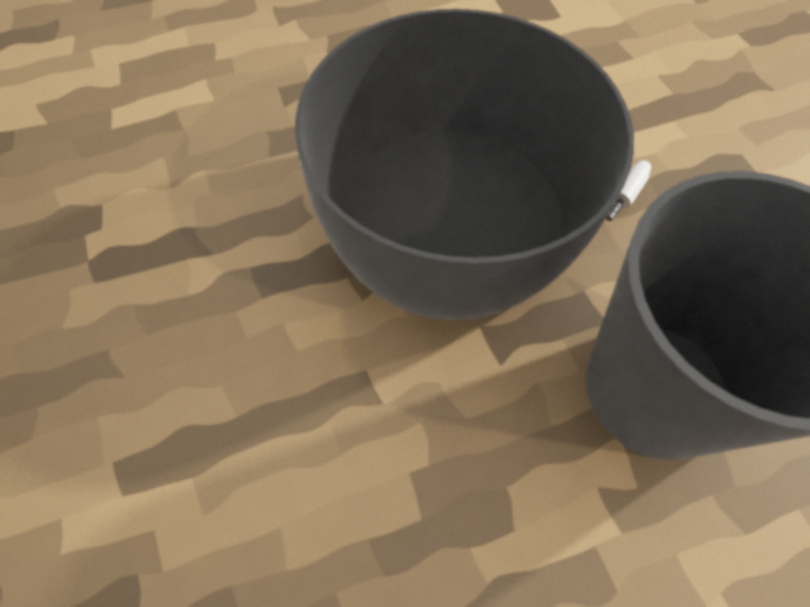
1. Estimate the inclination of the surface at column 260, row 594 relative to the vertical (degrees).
90 deg
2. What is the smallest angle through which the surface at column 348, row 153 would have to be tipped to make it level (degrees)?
74 deg
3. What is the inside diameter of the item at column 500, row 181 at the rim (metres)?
0.128 meters
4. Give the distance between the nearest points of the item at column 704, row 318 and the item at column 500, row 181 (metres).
0.016 meters
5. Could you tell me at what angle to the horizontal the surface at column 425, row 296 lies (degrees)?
83 deg
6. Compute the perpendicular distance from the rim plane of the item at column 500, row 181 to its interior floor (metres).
0.063 meters
